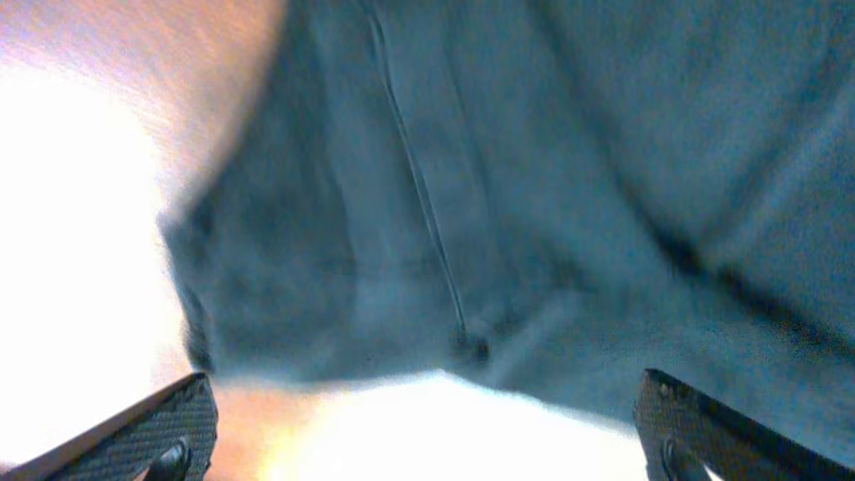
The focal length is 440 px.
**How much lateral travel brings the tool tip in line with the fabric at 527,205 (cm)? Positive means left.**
-4.6

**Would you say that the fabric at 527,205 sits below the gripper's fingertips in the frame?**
no

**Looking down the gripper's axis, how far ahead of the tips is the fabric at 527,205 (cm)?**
12.0

